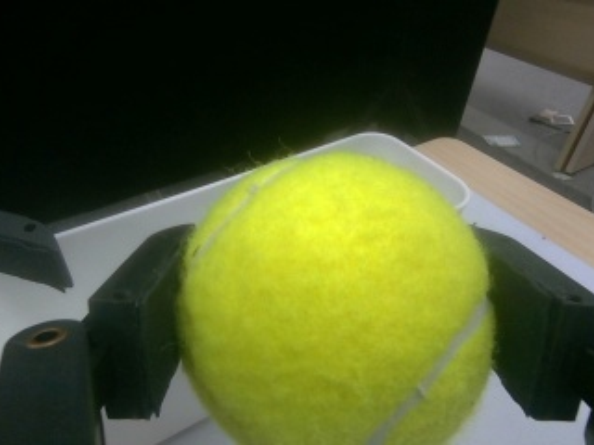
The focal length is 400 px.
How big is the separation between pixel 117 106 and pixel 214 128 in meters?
0.28

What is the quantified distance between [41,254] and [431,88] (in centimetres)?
141.8

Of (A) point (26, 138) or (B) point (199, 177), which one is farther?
(B) point (199, 177)

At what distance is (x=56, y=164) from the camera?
1071 millimetres

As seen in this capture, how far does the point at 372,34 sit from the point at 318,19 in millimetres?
200

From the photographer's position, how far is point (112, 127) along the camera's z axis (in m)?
1.08

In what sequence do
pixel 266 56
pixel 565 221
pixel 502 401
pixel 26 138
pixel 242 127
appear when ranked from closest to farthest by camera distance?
pixel 502 401 → pixel 565 221 → pixel 26 138 → pixel 266 56 → pixel 242 127

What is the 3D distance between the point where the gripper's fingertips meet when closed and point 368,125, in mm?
1471

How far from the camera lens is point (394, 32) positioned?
1275 millimetres

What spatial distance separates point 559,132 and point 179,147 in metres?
1.62

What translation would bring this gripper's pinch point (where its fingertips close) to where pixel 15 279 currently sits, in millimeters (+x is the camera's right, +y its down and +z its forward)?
(-159, 24, 101)

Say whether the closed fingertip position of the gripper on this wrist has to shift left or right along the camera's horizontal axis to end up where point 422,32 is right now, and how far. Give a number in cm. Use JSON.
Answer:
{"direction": "right", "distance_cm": 38.2}

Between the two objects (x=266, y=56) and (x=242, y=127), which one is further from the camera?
(x=242, y=127)

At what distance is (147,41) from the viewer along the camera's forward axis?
3.225ft

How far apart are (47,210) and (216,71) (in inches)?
24.77

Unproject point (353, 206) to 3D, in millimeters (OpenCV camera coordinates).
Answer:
(9, -2, 61)

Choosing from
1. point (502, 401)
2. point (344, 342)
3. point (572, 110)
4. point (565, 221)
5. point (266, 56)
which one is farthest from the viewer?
point (572, 110)

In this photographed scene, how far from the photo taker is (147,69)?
1023 millimetres

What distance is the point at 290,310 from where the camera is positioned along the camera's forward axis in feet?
0.18

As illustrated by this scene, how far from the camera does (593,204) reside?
4.650 feet

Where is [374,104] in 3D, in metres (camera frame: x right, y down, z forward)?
(0.275, -0.421, 1.444)

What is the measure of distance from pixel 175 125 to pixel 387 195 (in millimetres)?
1191

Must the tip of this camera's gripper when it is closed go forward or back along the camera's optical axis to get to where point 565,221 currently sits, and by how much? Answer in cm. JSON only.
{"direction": "forward", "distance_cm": 28.4}

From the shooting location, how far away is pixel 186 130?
119.2 cm

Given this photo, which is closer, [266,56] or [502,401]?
[502,401]

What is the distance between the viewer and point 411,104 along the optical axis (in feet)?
4.68

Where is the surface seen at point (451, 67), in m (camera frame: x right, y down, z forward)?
(0.491, -0.491, 1.280)
